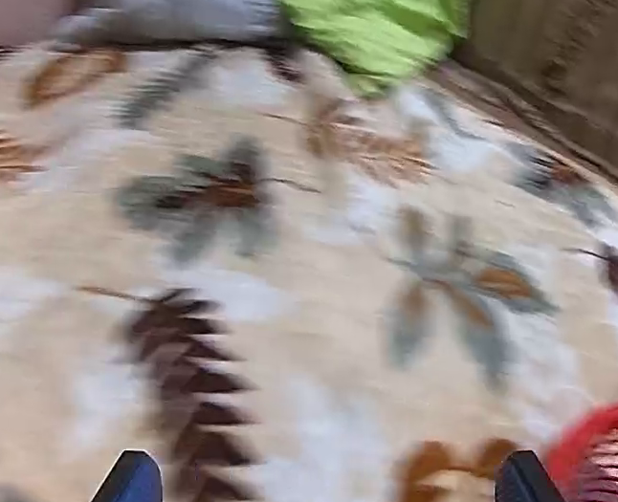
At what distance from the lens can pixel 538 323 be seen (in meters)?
0.373

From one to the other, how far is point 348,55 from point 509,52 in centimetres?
22.4

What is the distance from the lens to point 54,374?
0.878ft

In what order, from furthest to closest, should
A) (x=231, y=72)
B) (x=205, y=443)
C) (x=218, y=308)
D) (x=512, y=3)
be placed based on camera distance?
(x=512, y=3) > (x=231, y=72) > (x=218, y=308) > (x=205, y=443)

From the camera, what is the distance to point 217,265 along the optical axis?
1.163 feet

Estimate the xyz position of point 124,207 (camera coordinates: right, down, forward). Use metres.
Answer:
(-0.125, -0.031, 0.386)

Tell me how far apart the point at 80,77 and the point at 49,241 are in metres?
0.271

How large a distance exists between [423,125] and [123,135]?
29.9 centimetres

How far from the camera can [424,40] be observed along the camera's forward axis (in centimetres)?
72.4

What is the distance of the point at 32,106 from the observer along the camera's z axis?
0.491m

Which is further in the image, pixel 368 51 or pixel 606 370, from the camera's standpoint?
pixel 368 51

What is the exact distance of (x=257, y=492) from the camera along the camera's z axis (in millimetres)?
239

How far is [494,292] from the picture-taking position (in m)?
0.385

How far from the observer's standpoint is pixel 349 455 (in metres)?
0.264

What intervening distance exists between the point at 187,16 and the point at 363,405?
505 millimetres

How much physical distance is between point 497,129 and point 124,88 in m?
0.401

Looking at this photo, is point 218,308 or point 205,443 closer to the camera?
point 205,443

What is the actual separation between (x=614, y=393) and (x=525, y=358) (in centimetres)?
8.4

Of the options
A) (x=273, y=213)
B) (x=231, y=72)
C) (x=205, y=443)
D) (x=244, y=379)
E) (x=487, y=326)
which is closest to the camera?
(x=205, y=443)

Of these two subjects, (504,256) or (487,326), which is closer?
(487,326)

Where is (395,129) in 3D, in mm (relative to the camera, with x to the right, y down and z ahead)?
(85, -122, 576)

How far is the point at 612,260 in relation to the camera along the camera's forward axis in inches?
18.00

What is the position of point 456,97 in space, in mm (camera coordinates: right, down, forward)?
(179, -192, 694)
